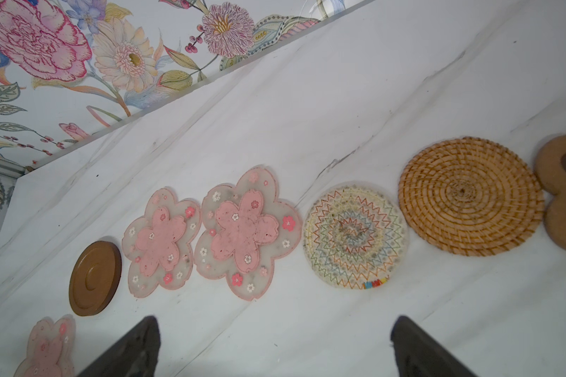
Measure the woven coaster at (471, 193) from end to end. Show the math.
Actual span ≈ 10.6 cm
Edges: (471, 137), (471, 255)
Apparent span = 255 − 137 = 118 px
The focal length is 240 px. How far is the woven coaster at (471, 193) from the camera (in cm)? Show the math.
Depth = focal length × actual span / apparent span = 240 × 10.6 / 118 = 21.6 cm
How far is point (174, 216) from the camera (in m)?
0.362
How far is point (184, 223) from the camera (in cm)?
35.0
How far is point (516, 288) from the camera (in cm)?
19.0
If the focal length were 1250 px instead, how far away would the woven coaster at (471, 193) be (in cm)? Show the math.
Depth = focal length × actual span / apparent span = 1250 × 10.6 / 118 = 112.3 cm
